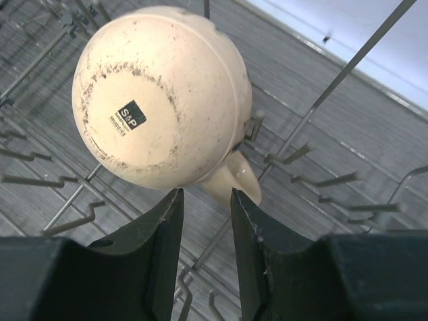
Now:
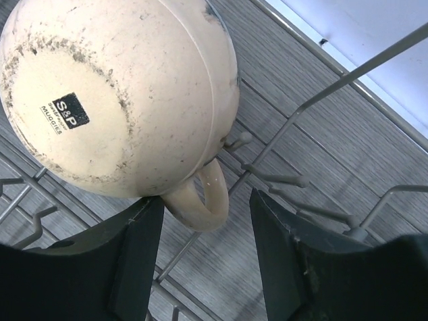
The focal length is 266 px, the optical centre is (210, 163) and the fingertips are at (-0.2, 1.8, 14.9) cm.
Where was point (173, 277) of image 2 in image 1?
[207, 265]
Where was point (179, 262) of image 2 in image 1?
[213, 250]
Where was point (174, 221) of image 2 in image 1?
[212, 208]
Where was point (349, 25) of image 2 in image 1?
[345, 19]
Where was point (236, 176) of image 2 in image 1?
[260, 170]
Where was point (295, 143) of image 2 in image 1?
[311, 139]
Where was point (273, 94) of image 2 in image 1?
[287, 97]
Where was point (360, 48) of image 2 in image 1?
[359, 38]
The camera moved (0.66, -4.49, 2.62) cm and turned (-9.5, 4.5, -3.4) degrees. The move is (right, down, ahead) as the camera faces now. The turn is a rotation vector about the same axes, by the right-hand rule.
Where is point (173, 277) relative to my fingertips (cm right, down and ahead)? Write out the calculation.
Same point in image 1: (207, 265)
Lens distortion: small
Corrected for the turn = (207, 265) rotated by (9.5, -4.5, 3.4) degrees = (182, 216)
Shift in y = 216 − 277 = -61 px
Pixels from centre = 216 − 163 = 53 px
Depth = (focal length × move down − pixels from centre × move ahead) ÷ shift = (266 × (-4.49) − 53 × 2.62) ÷ (-61) = (-1194.34 − 138.86) ÷ (-61) = -1333.2 ÷ (-61) = 21.9 cm
Right of the camera = (x − centre x) × depth ÷ focal length = (173 − 210) × 21.9 ÷ 266 = -3.0 cm
Down from the camera = (y − centre y) × depth ÷ focal length = (277 − 163) × 21.9 ÷ 266 = 9.4 cm
Offset = (right, down, depth) − fingertips = (-3.0, 9.4, 21.9) − (-0.2, 1.8, 14.9) = (-2.8, 7.6, 7.0) cm
Would closing now pinch that exact spot? no
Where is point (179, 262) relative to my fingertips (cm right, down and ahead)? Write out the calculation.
Same point in image 1: (213, 250)
Lens distortion: small
Corrected for the turn = (213, 250) rotated by (9.5, -4.5, 3.4) degrees = (189, 203)
Shift in y = 203 − 262 = -59 px
Pixels from centre = 203 − 163 = 40 px
Depth = (focal length × move down − pixels from centre × move ahead) ÷ shift = (266 × (-4.49) − 40 × 2.62) ÷ (-59) = (-1194.34 − 104.8) ÷ (-59) = -1299.14 ÷ (-59) = 22.0 cm
Right of the camera = (x − centre x) × depth ÷ focal length = (179 − 210) × 22.0 ÷ 266 = -2.6 cm
Down from the camera = (y − centre y) × depth ÷ focal length = (262 − 163) × 22.0 ÷ 266 = 8.2 cm
Offset = (right, down, depth) − fingertips = (-2.6, 8.2, 22.0) − (-0.2, 1.8, 14.9) = (-2.4, 6.4, 7.1) cm
Would closing now pinch that exact spot? no
